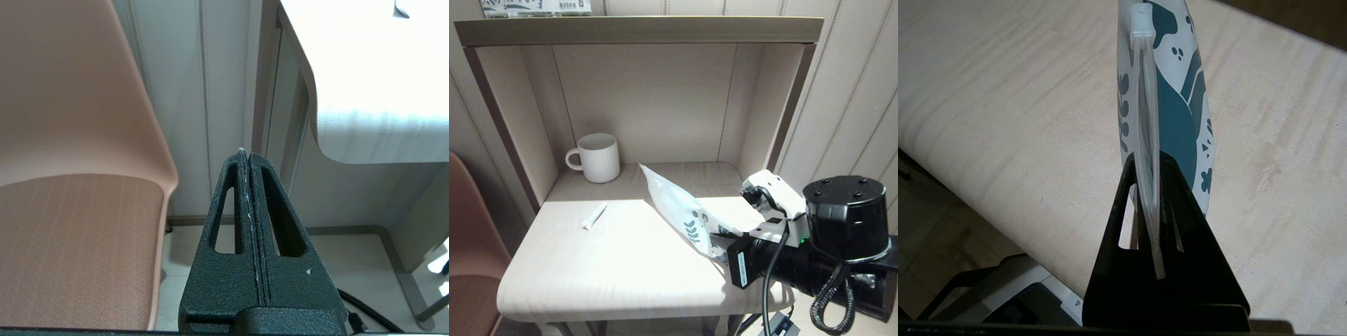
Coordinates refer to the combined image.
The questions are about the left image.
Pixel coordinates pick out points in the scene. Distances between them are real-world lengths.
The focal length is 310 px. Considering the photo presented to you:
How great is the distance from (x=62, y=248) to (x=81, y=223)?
47 millimetres

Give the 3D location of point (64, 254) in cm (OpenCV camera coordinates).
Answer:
(-23.8, 12.9, 44.6)

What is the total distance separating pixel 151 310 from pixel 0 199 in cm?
34.0

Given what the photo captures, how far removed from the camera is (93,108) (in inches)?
19.17

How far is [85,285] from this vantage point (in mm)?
415

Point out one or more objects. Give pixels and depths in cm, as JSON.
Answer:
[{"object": "chair", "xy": [37, 163], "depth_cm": 56.0}]

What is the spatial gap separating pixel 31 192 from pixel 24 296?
7.27 inches

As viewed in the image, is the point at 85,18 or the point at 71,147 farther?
the point at 71,147

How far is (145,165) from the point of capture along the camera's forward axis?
22.05 inches

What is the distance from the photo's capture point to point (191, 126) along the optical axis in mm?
715

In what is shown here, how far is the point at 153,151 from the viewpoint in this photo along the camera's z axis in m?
0.536

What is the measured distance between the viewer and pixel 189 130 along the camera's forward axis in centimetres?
72.3

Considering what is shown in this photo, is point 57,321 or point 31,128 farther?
point 31,128

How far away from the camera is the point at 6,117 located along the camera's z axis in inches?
19.61

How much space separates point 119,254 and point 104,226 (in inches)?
2.28

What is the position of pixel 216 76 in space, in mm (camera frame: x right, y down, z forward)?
(-16, -174, 584)

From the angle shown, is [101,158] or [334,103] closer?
[334,103]

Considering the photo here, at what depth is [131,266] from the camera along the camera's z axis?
42.9 cm
